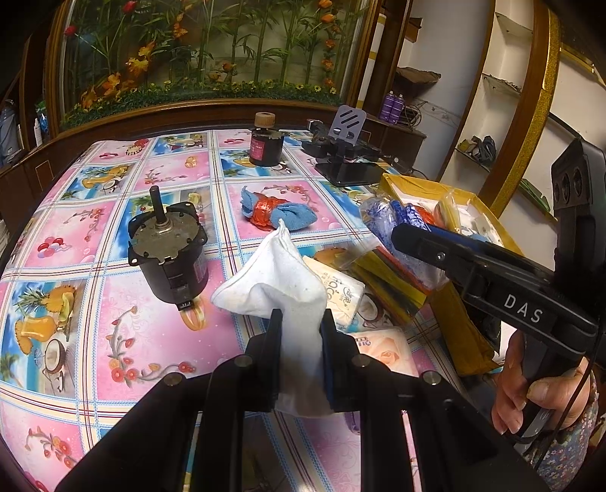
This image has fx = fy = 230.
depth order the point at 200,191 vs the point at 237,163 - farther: The point at 237,163.
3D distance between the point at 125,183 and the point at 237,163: 20 centimeters.
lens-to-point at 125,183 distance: 29 centimeters.
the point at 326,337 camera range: 9 centimeters.
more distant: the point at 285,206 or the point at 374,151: The point at 374,151.
